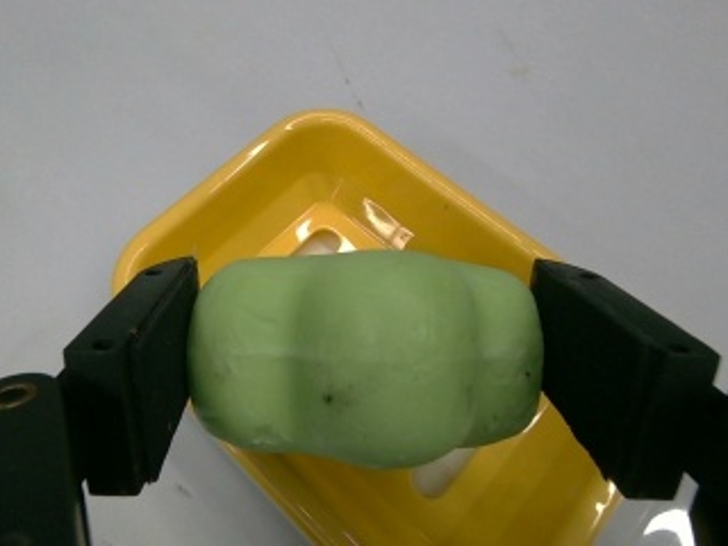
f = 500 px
Q: Which of the yellow soap dish seen at (317, 171) and the spot at (722, 94) is at the greater distance from the camera?
A: The spot at (722, 94).
Q: Between the spot at (299, 280) and the spot at (663, 53), which is nearer the lens?
A: The spot at (299, 280).
Q: Is the spot at (212, 42) set back farther from the camera than the spot at (713, 408)?
A: Yep.
Q: If you measured from the camera, would the spot at (85, 431) or the spot at (324, 101) be closer?
A: The spot at (85, 431).
Q: what's the real distance the yellow soap dish seen at (317, 171) to the spot at (324, 101)
A: 54 mm.
Q: Next, the distance between the spot at (722, 94) and the spot at (85, 431).
A: 258 mm.
